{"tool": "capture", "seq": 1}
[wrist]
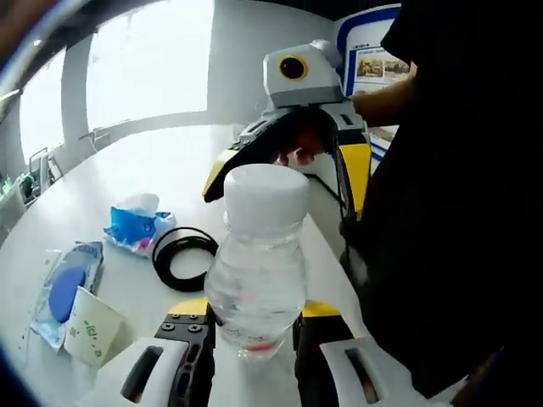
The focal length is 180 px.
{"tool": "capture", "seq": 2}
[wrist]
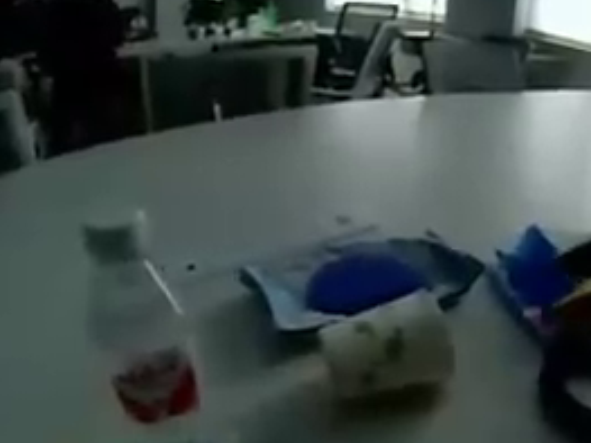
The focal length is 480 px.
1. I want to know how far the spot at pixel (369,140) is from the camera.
86.0 cm
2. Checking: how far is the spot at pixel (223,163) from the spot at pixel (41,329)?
44.1 cm
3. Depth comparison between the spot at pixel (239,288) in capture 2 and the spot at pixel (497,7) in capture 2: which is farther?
The spot at pixel (497,7) in capture 2
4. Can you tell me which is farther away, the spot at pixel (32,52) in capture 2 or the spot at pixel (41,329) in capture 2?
The spot at pixel (32,52) in capture 2
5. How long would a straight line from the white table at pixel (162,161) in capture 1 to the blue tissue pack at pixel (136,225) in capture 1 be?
45.0 cm
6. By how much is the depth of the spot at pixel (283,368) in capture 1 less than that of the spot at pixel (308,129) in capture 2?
79.1 cm
